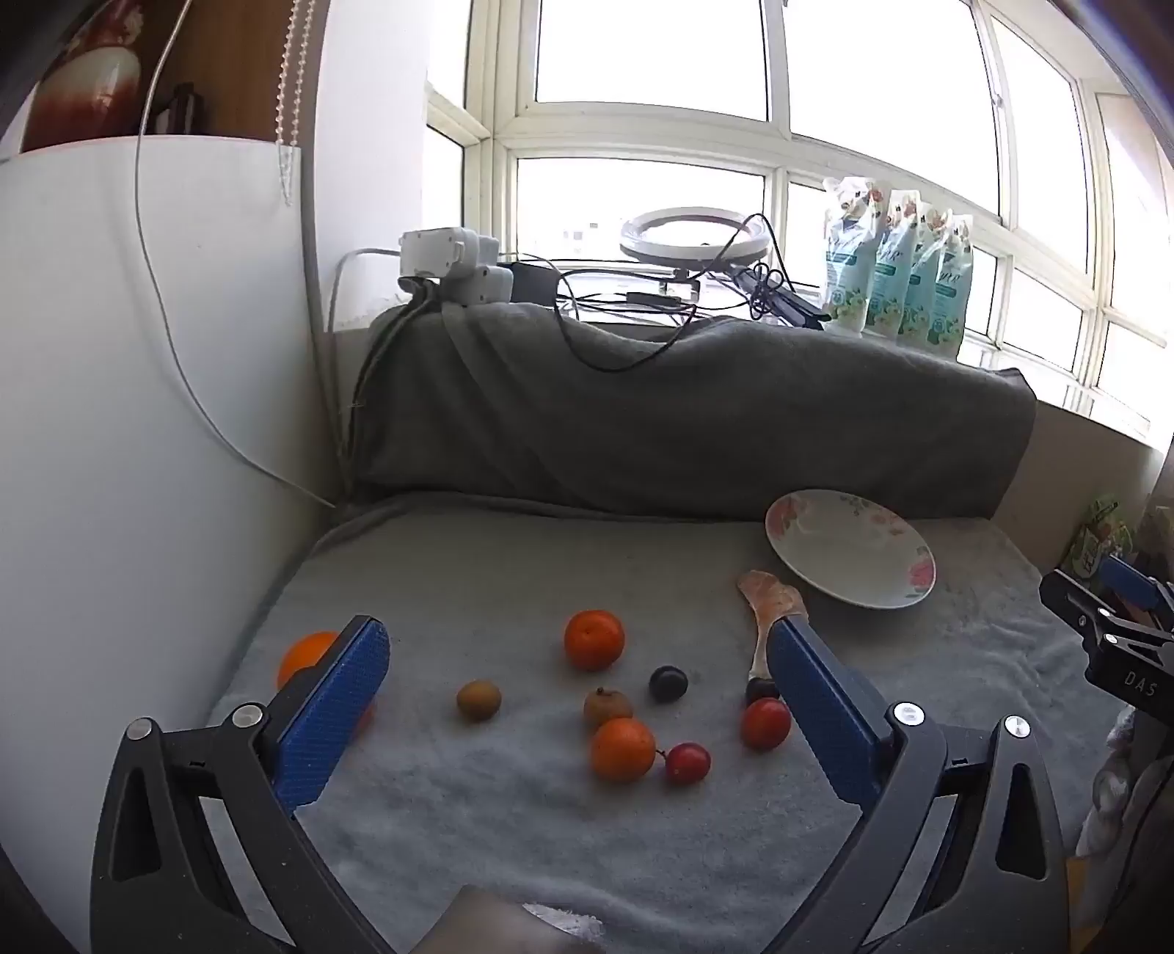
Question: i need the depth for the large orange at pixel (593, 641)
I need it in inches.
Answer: about 10.9 in

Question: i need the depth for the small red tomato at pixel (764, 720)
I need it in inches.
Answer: about 8.8 in

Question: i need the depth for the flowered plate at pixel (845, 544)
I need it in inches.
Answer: about 15.3 in

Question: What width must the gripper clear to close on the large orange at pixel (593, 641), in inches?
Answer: about 1.6 in

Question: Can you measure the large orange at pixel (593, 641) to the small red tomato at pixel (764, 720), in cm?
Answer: about 11.9 cm

